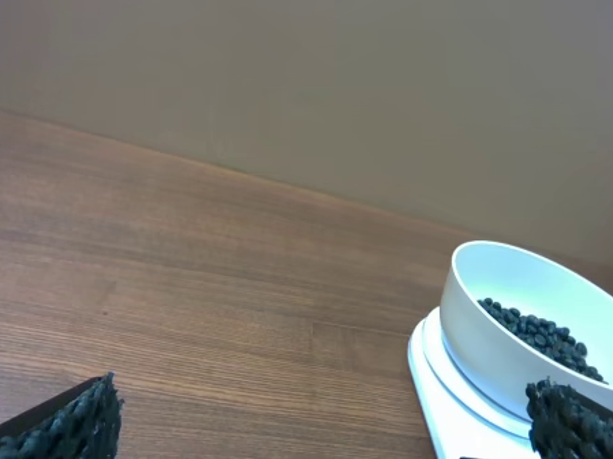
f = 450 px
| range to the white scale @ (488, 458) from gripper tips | 9.4 inches. |
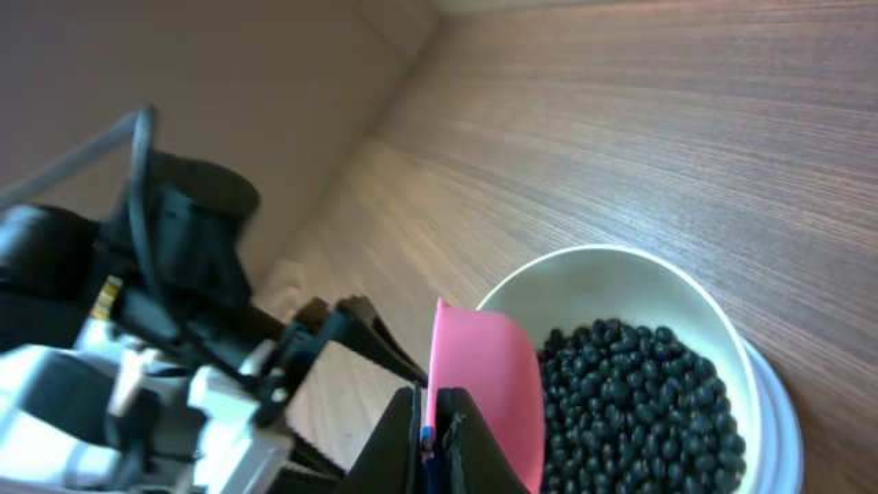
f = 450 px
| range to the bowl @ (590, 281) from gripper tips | 7.6 inches. |
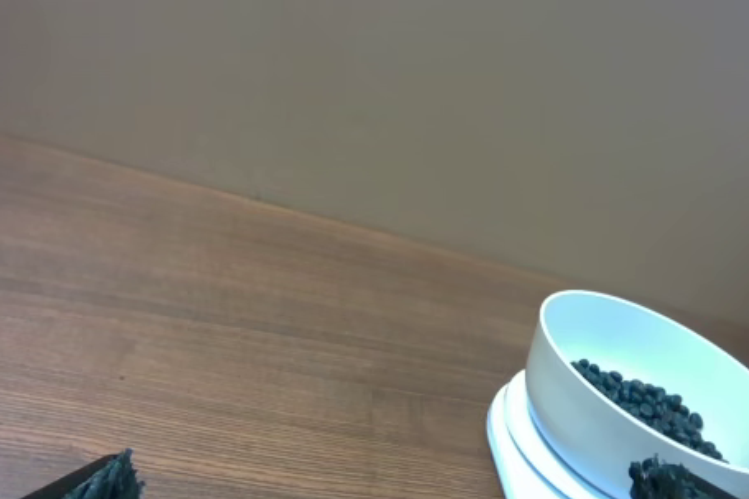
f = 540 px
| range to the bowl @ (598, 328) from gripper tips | 13.3 inches. |
